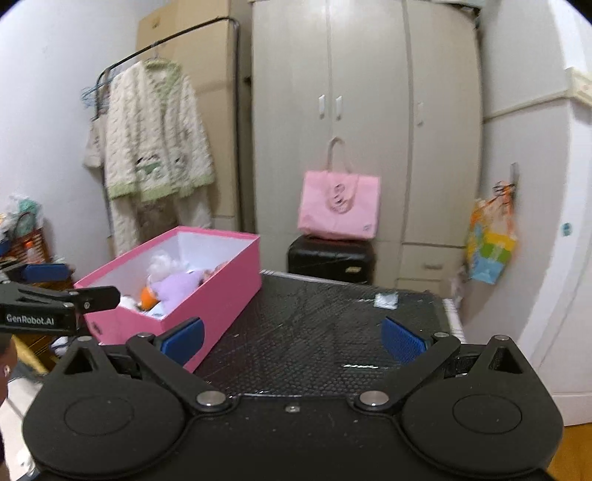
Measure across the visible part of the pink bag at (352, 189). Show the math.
Physical span ≈ 31.1 cm
Edges: (303, 184), (379, 193)
Apparent span = sqrt((379 - 303)^2 + (193 - 184)^2) = 77 px
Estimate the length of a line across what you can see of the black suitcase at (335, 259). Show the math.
Physical span ≈ 34.8 cm
Edges: (287, 256), (374, 263)
Apparent span = sqrt((374 - 287)^2 + (263 - 256)^2) = 87 px
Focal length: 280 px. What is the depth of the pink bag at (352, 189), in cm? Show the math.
Depth = focal length * physical span / apparent span = 280 * 31.1 / 77 = 113.1 cm
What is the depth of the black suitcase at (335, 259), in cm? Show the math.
Depth = focal length * physical span / apparent span = 280 * 34.8 / 87 = 112.0 cm
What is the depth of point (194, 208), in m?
1.369
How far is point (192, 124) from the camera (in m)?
1.134
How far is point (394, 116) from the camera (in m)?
0.993
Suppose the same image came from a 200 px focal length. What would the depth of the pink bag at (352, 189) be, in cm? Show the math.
Depth = focal length * physical span / apparent span = 200 * 31.1 / 77 = 80.8 cm
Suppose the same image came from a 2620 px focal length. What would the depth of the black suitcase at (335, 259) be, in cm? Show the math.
Depth = focal length * physical span / apparent span = 2620 * 34.8 / 87 = 1048.0 cm
